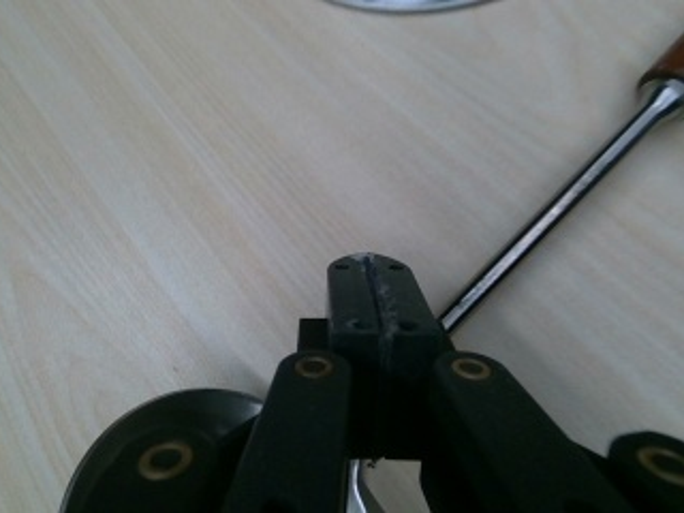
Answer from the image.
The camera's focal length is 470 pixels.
**Question:** Which is farther out, pixel 383,434 or pixel 601,144?
**Answer:** pixel 601,144

**Question:** Depth difference? pixel 52,105 vs. the shaft at pixel 552,221. In inches, please. Number only.
**Answer:** 1.2

**Question:** Please compare pixel 253,283 and pixel 58,82 and say which is nearer to the camera.
**Answer:** pixel 253,283

